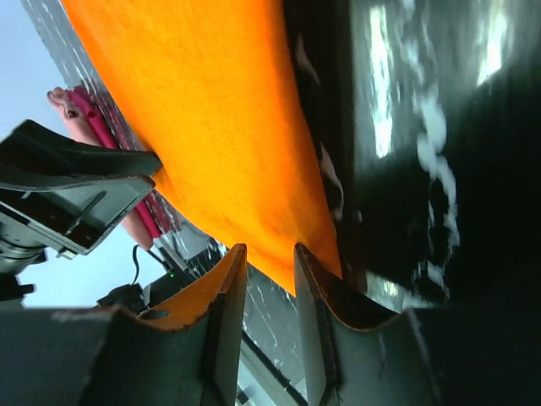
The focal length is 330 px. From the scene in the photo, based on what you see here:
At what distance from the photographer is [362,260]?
0.394ft

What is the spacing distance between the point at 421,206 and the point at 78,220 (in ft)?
0.867

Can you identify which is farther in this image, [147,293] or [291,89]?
[147,293]

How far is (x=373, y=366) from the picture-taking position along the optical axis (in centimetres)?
4.4

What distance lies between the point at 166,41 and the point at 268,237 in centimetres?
9.4

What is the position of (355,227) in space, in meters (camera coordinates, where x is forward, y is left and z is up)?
(0.113, -0.028, -0.007)

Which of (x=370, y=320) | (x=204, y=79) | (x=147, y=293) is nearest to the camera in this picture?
(x=370, y=320)

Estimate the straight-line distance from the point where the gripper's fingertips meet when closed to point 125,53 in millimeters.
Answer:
132

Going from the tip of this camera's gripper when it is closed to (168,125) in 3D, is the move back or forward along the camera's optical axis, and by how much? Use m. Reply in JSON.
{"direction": "forward", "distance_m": 0.037}

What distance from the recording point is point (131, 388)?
0.122 ft

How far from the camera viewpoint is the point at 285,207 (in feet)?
0.418

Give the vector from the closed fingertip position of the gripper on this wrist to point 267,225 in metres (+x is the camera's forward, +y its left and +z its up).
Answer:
(0.002, 0.001, 0.011)

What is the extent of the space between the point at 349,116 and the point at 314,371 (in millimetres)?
66

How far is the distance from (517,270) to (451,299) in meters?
0.025

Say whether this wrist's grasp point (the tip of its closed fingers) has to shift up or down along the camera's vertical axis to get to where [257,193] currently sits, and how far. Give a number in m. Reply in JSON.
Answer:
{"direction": "up", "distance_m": 0.025}

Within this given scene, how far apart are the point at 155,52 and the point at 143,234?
18.29 inches

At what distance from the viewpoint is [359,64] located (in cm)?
7.9

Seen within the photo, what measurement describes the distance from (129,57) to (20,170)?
0.140 metres

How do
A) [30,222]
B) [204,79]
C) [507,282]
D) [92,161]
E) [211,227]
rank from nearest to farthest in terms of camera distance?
[507,282]
[204,79]
[211,227]
[30,222]
[92,161]

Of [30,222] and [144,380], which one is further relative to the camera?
[30,222]

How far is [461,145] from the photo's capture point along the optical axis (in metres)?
0.069

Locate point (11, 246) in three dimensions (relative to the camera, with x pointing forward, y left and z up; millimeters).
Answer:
(280, 225, -34)

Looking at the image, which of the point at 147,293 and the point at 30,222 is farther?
the point at 147,293

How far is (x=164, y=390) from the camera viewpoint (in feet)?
0.157

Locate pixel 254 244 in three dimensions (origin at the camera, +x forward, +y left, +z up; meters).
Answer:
(0.180, 0.011, -0.021)

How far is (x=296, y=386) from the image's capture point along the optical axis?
1.062 feet

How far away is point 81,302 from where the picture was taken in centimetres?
83.9
